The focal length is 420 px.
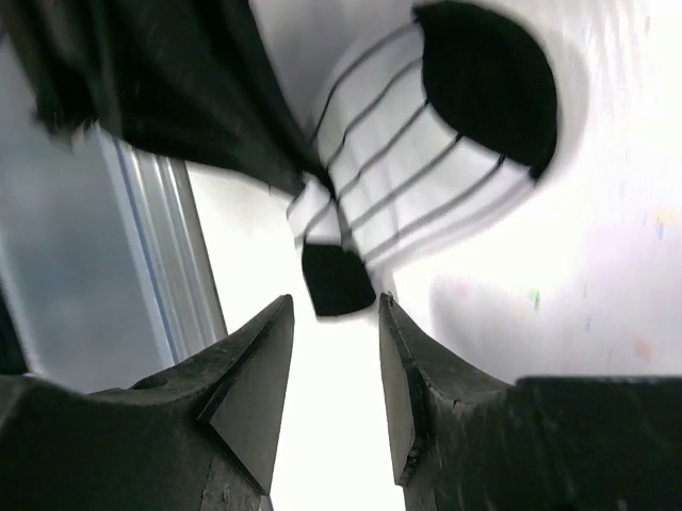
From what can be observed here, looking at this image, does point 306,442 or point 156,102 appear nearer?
point 156,102

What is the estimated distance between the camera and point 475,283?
17.6 cm

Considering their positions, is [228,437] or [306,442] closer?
[228,437]

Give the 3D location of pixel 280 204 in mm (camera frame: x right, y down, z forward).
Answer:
(-39, -27, 237)

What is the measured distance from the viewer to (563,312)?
0.516ft

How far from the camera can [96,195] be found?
0.381 m

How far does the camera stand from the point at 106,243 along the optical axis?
0.390m

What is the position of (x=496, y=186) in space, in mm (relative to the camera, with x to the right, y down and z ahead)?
(56, -26, 161)

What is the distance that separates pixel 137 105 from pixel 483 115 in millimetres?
129

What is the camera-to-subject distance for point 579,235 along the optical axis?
0.485 feet

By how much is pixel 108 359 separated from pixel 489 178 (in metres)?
0.462

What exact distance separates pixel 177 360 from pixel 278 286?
0.512 ft

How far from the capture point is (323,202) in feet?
0.633

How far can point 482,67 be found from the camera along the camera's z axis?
146 mm

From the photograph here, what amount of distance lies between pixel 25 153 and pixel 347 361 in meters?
0.475

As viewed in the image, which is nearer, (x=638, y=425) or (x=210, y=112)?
(x=638, y=425)

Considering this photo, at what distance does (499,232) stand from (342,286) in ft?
0.238

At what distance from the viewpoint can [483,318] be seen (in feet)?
0.584

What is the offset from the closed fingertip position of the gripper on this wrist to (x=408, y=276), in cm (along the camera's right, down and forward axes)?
(3.3, -0.8, 4.7)

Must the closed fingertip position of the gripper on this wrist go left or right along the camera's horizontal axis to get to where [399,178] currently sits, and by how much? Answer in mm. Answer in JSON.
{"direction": "right", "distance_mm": 27}

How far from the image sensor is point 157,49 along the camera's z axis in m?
0.120

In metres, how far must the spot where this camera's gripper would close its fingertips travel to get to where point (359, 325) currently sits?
0.076

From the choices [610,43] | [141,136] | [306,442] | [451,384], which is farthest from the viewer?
[306,442]

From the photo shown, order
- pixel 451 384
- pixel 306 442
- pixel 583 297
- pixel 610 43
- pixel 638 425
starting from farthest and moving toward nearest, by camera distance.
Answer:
pixel 306 442 → pixel 583 297 → pixel 610 43 → pixel 451 384 → pixel 638 425

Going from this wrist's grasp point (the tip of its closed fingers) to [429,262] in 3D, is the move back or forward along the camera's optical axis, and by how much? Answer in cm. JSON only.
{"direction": "forward", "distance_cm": 3.8}

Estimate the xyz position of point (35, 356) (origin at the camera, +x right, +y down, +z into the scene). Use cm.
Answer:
(-49.2, 16.1, 64.8)

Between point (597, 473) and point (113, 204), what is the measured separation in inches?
15.92
